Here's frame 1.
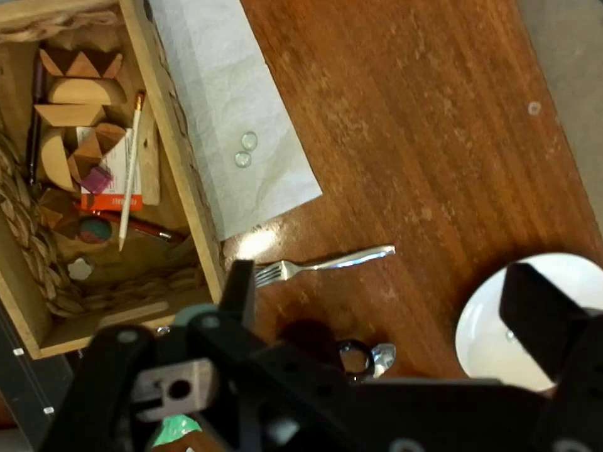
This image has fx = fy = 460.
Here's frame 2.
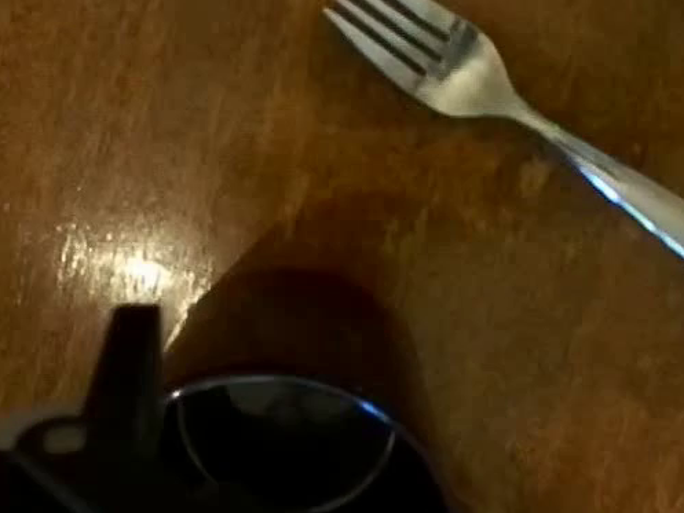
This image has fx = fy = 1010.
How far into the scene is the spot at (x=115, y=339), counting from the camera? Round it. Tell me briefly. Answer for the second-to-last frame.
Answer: The z-distance from the camera to the spot at (x=115, y=339) is 10 cm.
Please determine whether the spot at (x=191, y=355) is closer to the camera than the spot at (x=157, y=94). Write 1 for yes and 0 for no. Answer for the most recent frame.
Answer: 1
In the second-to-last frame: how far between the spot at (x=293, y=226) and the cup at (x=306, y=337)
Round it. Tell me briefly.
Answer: The distance from the spot at (x=293, y=226) to the cup at (x=306, y=337) is 14 cm.
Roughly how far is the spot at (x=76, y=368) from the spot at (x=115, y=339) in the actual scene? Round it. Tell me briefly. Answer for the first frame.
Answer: Taking depth into account, the spot at (x=76, y=368) and the spot at (x=115, y=339) are 50 cm apart.
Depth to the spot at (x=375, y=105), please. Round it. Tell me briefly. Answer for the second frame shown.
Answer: Measured from the camera, the spot at (x=375, y=105) is 29 cm away.
